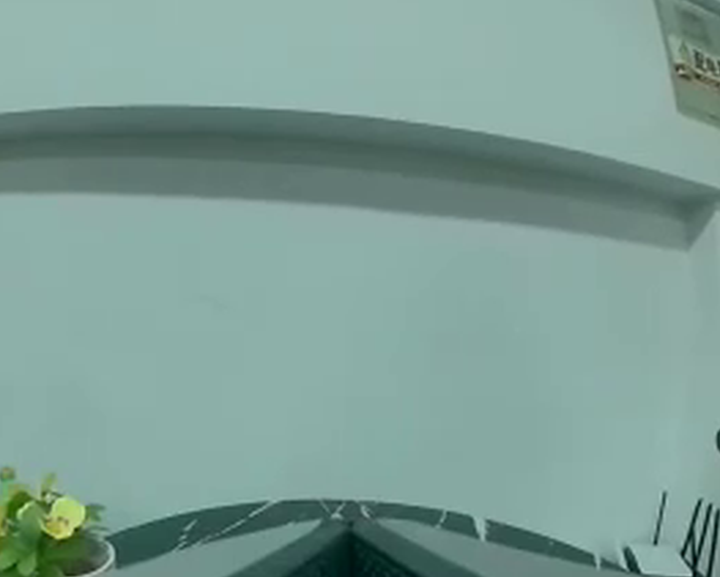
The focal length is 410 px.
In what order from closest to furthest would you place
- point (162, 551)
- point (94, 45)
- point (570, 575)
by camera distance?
point (570, 575) → point (162, 551) → point (94, 45)

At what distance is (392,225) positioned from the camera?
99.4 cm

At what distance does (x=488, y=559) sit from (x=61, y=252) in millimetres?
1131

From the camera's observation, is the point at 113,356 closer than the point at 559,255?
Yes

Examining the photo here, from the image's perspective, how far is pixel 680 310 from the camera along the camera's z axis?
42.93 inches

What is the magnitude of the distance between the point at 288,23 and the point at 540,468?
1.260 meters

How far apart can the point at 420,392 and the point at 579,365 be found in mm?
449

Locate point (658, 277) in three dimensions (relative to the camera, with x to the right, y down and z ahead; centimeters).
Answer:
(88.0, -4.4, 108.6)

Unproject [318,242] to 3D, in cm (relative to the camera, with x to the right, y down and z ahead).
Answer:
(-9.6, -11.1, 96.9)

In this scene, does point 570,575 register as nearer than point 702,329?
Yes

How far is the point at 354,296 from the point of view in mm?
970

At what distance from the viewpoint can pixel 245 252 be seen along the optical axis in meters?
0.947

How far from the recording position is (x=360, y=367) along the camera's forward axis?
95.9cm

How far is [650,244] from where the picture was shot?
108.9cm

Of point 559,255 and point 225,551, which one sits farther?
point 559,255

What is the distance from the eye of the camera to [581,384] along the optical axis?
1.029 m

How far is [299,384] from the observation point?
938 millimetres

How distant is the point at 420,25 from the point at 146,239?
0.813 meters

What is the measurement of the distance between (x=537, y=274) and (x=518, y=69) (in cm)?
50.7

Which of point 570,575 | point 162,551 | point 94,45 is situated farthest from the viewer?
point 94,45

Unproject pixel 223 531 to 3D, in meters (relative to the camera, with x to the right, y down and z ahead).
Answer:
(-0.199, 0.356, 0.527)

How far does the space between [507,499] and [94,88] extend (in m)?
1.423

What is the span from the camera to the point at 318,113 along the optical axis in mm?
845
